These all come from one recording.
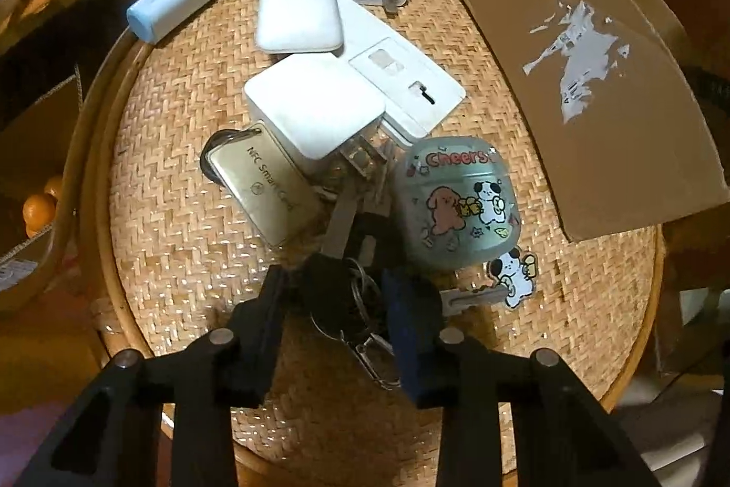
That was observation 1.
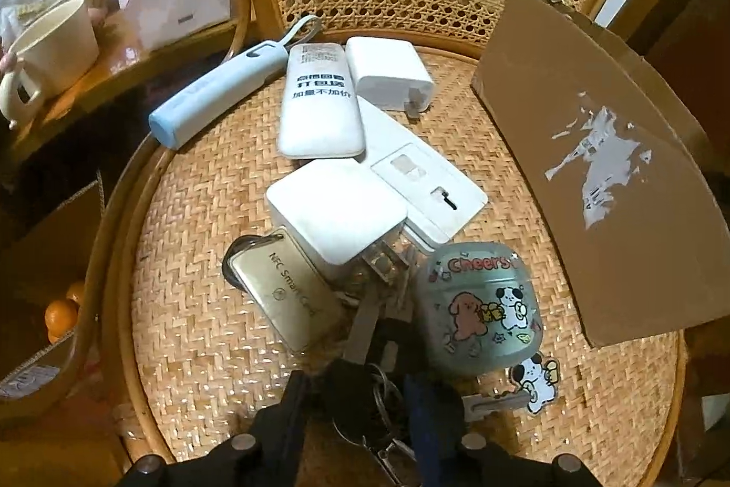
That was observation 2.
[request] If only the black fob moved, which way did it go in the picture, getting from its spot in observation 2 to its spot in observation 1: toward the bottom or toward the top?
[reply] toward the top
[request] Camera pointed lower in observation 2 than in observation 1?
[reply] no
